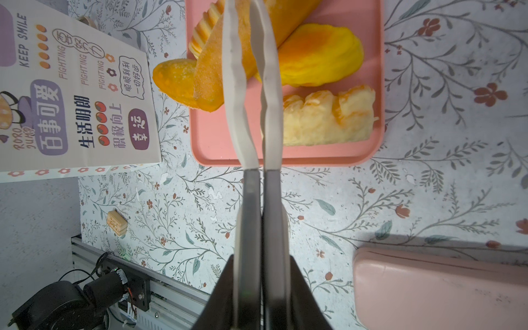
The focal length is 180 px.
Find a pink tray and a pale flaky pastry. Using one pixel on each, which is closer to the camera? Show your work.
Pink tray: at (358, 15), depth ≈ 19.5 cm
Pale flaky pastry: at (327, 118), depth ≈ 16.0 cm
Comparison: 16.0 < 19.5
Answer: pale flaky pastry
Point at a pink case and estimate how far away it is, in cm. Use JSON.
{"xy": [417, 291], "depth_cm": 15.8}
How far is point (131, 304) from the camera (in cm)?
40.0
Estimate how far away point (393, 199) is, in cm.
19.0
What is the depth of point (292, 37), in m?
0.192
